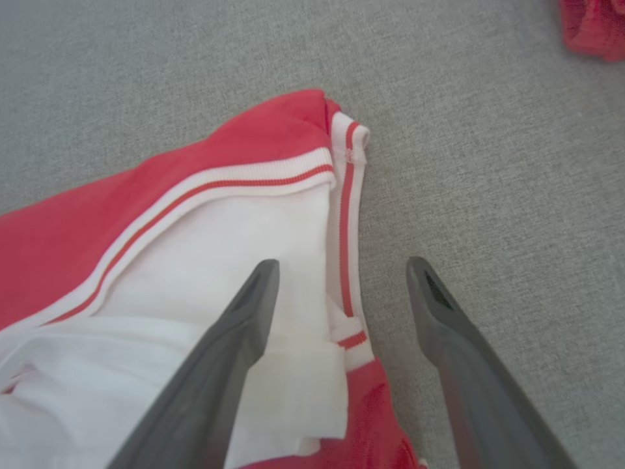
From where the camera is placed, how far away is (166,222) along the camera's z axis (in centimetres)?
14.2

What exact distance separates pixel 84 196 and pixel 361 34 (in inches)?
6.17

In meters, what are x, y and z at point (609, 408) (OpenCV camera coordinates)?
(0.109, 0.064, 0.098)

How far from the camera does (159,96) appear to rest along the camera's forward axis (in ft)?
0.60

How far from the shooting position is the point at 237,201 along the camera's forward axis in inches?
5.45

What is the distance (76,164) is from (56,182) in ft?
0.04

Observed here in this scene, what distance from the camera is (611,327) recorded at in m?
0.10

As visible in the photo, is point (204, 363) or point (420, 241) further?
point (420, 241)

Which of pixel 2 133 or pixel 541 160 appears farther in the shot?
pixel 2 133

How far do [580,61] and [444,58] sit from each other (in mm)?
60

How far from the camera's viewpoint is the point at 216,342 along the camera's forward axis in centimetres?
7.7

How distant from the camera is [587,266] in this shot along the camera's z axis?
0.359 ft

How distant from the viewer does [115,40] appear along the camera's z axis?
0.21 m

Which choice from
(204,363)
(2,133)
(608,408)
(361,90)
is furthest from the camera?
(2,133)

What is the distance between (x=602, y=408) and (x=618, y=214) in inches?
2.96

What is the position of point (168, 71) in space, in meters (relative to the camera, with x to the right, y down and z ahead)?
(-0.077, -0.088, 0.189)

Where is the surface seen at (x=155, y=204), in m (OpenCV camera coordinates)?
(-0.067, -0.013, 0.148)

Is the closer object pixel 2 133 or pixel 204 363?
pixel 204 363

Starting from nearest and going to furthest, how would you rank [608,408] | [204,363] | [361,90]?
1. [204,363]
2. [608,408]
3. [361,90]

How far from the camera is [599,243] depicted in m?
0.11

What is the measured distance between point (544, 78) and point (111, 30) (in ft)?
0.80

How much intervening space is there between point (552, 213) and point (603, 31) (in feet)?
0.25

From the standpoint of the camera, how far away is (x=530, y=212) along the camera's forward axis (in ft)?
0.39
